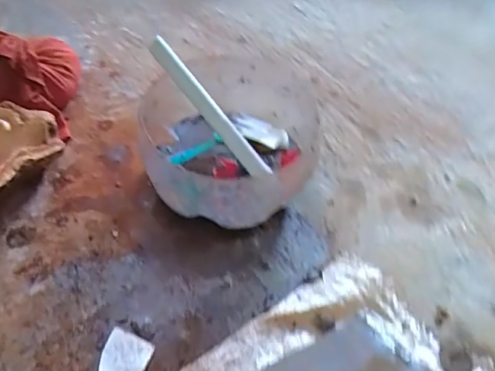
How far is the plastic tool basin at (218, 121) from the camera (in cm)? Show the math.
Edge pixels: (232, 56), (232, 230)
Physical size ≈ 24.2 cm
Size in the image = 230 − 56 = 174 px
Focal length ≈ 490 px
Depth = focal length × physical size / size in the image = 490 × 24.2 / 174 = 68.1 cm
